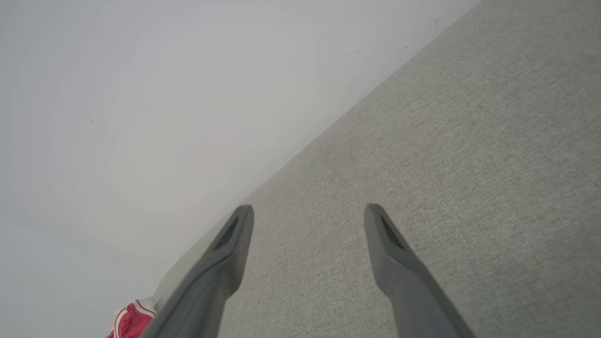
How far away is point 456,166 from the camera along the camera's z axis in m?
0.212

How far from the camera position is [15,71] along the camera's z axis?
54.6cm

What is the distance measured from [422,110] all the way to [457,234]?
0.478 ft

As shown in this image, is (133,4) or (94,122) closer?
(133,4)

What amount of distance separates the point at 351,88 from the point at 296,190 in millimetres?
302

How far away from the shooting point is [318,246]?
0.904 ft

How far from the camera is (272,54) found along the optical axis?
53.7 centimetres

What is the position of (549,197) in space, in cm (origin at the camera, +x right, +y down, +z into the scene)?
(14.6, 1.7, 15.7)

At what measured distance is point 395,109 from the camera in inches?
12.66

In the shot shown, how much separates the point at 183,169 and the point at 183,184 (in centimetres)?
4.9

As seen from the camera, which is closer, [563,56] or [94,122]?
[563,56]

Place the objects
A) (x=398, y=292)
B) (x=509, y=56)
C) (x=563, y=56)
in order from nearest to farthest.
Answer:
(x=398, y=292) → (x=563, y=56) → (x=509, y=56)

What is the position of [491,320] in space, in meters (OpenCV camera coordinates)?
(0.105, 0.084, 0.148)

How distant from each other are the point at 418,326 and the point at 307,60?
0.543 m

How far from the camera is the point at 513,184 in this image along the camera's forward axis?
0.175 metres

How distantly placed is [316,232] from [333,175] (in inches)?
2.95

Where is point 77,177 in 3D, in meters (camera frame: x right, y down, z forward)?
(-0.572, 0.021, 0.697)

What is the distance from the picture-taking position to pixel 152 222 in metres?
0.787

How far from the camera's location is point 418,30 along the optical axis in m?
0.512

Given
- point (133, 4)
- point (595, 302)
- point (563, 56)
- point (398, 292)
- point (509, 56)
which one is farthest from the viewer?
point (133, 4)

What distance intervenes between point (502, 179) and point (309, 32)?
1.457ft

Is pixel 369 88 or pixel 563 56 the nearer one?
pixel 563 56

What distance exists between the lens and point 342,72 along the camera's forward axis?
21.94 inches
